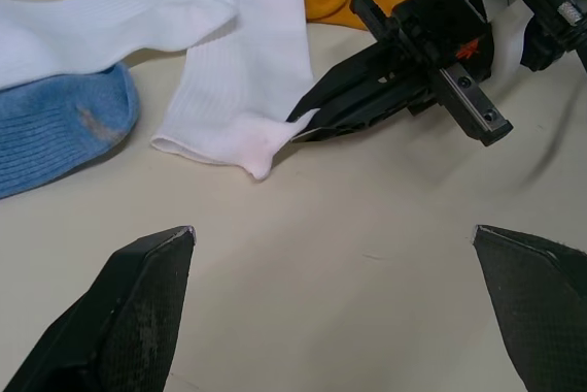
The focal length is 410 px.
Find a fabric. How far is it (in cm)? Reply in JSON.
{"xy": [246, 75], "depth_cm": 24.9}
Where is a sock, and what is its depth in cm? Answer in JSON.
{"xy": [33, 131], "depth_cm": 20.1}
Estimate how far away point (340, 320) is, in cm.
17.4
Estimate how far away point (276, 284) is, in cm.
17.9
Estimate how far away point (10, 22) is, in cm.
22.8
